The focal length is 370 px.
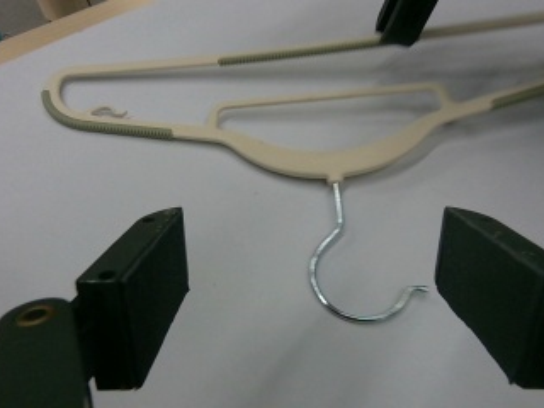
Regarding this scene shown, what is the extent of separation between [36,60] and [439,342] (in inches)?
14.70

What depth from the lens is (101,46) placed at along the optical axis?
0.334m

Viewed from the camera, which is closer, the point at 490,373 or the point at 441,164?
the point at 490,373

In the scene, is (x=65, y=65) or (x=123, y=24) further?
(x=123, y=24)

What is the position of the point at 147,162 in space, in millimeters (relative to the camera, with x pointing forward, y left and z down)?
(237, 79, -27)

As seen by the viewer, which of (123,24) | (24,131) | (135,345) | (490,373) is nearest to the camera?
(135,345)

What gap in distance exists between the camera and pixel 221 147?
0.244 meters

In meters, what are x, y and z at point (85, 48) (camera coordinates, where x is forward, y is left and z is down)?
(0.334, 0.166, -0.139)

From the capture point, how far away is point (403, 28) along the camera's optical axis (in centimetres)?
25.2

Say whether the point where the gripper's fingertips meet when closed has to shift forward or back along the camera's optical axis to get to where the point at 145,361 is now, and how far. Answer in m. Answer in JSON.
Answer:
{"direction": "back", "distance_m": 0.037}

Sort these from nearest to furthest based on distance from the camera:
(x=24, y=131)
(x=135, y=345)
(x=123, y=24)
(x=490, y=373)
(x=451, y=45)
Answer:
1. (x=135, y=345)
2. (x=490, y=373)
3. (x=24, y=131)
4. (x=451, y=45)
5. (x=123, y=24)

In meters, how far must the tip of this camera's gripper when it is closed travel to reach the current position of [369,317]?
0.075

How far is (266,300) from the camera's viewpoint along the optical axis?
0.174 meters

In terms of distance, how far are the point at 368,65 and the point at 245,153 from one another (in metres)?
0.142

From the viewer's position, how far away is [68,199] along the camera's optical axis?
220 mm

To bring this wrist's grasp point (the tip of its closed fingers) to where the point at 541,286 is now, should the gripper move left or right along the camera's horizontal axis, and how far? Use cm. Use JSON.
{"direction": "right", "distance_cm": 3.7}

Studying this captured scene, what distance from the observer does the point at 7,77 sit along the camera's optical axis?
1.017ft

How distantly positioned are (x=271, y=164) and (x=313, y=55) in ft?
0.436

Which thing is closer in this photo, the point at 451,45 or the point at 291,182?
the point at 291,182

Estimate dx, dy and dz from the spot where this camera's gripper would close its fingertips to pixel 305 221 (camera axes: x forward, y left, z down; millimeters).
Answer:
(89, -5, 2)

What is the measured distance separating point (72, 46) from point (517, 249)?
1.247 ft

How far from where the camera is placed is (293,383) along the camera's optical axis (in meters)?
0.151

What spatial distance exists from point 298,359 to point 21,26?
221.9cm

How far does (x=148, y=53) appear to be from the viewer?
0.323m

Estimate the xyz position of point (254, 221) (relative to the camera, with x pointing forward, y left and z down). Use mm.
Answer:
(204, 10, 10)

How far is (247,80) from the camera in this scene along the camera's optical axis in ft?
0.955

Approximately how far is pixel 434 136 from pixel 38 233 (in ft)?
0.810
